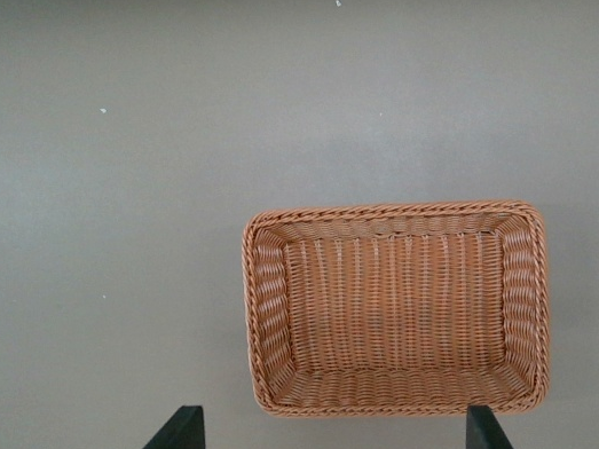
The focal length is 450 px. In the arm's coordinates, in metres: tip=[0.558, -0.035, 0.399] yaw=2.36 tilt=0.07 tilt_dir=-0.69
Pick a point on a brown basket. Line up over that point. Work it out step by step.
Brown basket: at (387, 308)
Spot straight below the gripper: (378, 266)
Offset right in the image ~ 0.012 m
Offset up in the image ~ -0.054 m
Image right, in the arm's axes = (cos(yaw), sin(yaw)) = (cos(2.36), sin(2.36)) = (-0.710, 0.704)
Image up, in the arm's axes = (-sin(yaw), cos(yaw)) = (-0.704, -0.710)
Move = offset right * image right + offset up * image up = 0.012 * (-0.710, 0.704) + (-0.054) * (-0.704, -0.710) = (0.029, 0.047) m
New position = tip + move = (0.558, -0.035) + (0.029, 0.047) = (0.587, 0.012) m
Length of the move = sqrt(0.029**2 + 0.047**2) = 0.055 m
Lined up already (within 0.02 m)? 0.055 >= 0.02, so no
